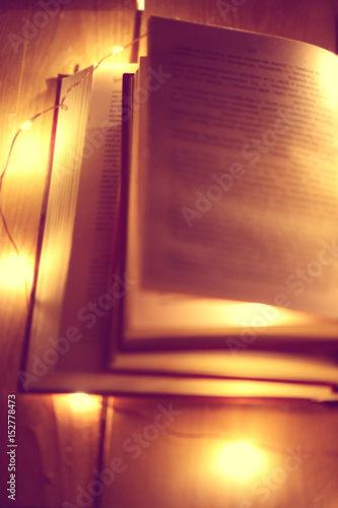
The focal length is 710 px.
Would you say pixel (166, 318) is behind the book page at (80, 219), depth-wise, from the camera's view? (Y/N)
N
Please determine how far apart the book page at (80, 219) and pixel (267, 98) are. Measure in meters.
0.141 m
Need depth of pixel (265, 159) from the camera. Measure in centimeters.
43.9 cm
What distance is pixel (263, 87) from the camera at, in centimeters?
45.3 cm
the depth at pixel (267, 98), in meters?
0.451 m
